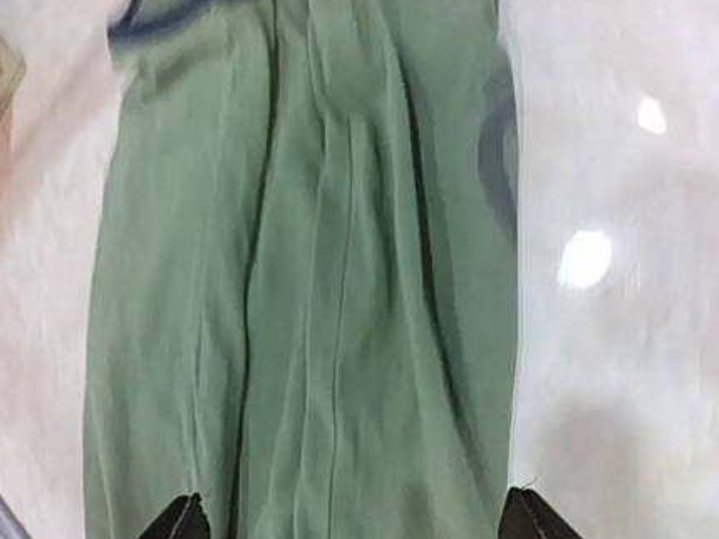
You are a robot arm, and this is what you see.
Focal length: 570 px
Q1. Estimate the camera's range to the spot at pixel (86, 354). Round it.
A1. Maybe 32 cm.

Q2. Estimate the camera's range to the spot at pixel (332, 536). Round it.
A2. Maybe 25 cm.

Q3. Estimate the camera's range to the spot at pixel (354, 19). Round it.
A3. Maybe 25 cm.

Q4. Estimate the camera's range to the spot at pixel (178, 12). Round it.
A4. Maybe 29 cm.

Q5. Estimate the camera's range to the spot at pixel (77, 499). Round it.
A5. Maybe 31 cm.

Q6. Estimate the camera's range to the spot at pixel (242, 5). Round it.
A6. Maybe 29 cm.

